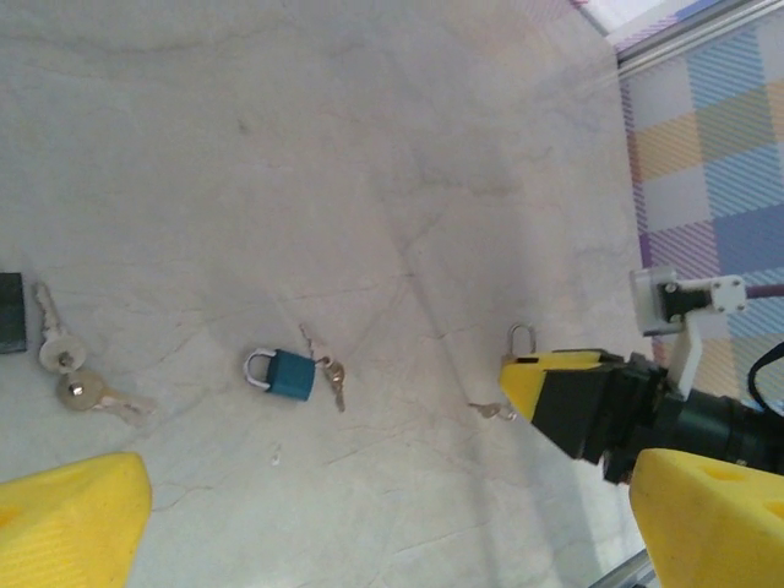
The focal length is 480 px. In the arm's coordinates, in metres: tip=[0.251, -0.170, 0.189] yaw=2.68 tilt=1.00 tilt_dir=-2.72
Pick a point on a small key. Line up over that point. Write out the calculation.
Small key: at (82, 388)
Going straight down, the gripper lands at: (118, 446)
Error right in the image ≈ -0.018 m
Error up in the image ≈ 0.025 m
Image right, in the arm's axes = (cos(yaw), sin(yaw)) = (cos(2.68), sin(2.68)) = (-0.895, 0.445)
Image up, in the arm's axes = (-sin(yaw), cos(yaw)) = (-0.445, -0.895)
Move = error right · image right + error up · image up = -0.018 · (-0.895, 0.445) + 0.025 · (-0.445, -0.895) = (0.005, -0.030) m
Goal = tip + move = (0.251, -0.170) + (0.005, -0.030) = (0.256, -0.200) m
Length of the move = √(0.005² + (-0.030)²) = 0.030 m
Lined up to begin with (within 0.02 m)? 0.030 ≥ 0.02, so no
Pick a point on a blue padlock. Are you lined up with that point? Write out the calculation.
Blue padlock: at (289, 379)
Going straight down, the gripper lands at: (118, 446)
Error right in the image ≈ 0.078 m
Error up in the image ≈ 0.033 m
Image right, in the arm's axes = (cos(yaw), sin(yaw)) = (cos(2.68), sin(2.68)) = (-0.895, 0.445)
Image up, in the arm's axes = (-sin(yaw), cos(yaw)) = (-0.445, -0.895)
Move = error right · image right + error up · image up = 0.078 · (-0.895, 0.445) + 0.033 · (-0.445, -0.895) = (-0.084, 0.005) m
Goal = tip + move = (0.251, -0.170) + (-0.084, 0.005) = (0.167, -0.165) m
Length of the move = √((-0.084)² + 0.005²) = 0.084 m
Lined up (within 0.02 m)? 0.084 ≥ 0.02, so no
